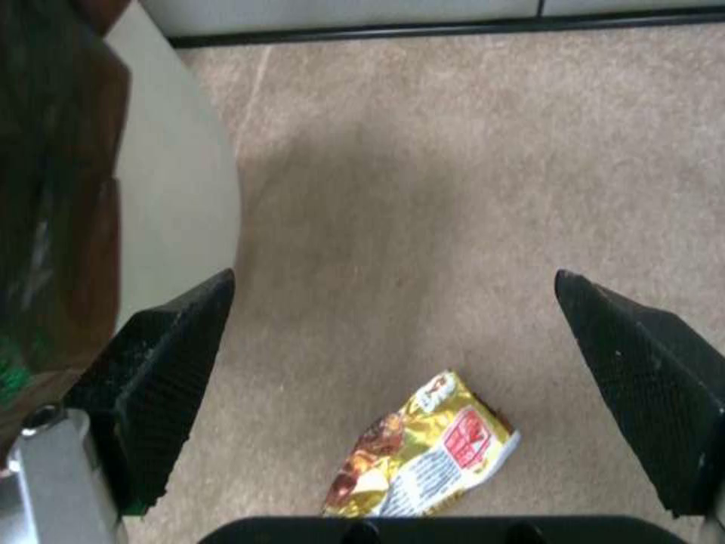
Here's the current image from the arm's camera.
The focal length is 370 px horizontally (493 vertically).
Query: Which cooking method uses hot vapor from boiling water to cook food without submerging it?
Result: Steaming
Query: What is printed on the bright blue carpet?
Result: The carpet is not blue; it is a plain beige-brown with no printed design.
Query: Need the farther of the spot at pixel <638, 430> and the spot at pixel <708, 117> from the camera.
Result: The spot at pixel <708, 117>.
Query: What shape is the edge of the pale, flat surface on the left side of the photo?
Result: Its edge is curved and rounded.
Query: How far does the spot at pixel <365, 176> lie from the point of view of this shot? (in cm) A rough figure will do.
Result: 44 centimetres.
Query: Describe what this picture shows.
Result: A gripper's two black fingers are held above a beige carpet where a shiny gold snack packet lies, with a pale rounded surface and a dark, glossy brown object on the left.
Query: which is nearer, the spot at pixel <566, 146> or the yellow snack wrapper at <423, 458>
Result: The yellow snack wrapper at <423, 458>.
